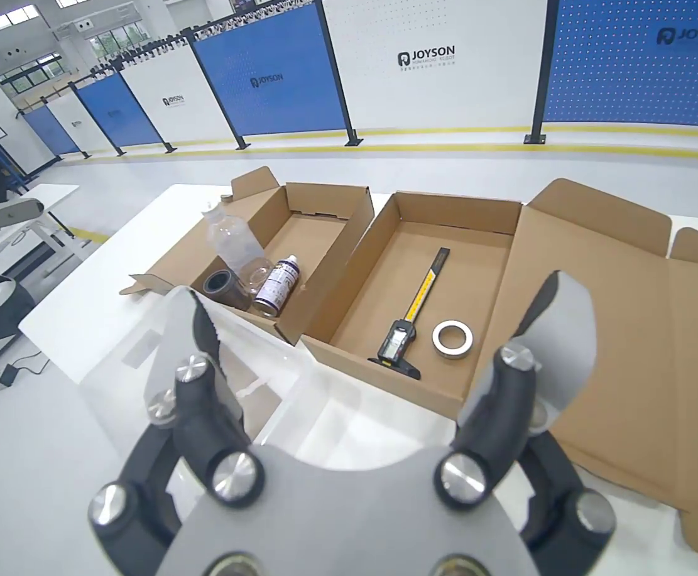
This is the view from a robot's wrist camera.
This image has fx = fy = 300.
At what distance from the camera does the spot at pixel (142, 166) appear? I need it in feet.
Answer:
13.0 feet.
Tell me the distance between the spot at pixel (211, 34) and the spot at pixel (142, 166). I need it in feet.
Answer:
7.2 feet.
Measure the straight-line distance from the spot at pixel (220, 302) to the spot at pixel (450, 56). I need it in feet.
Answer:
7.6 feet.
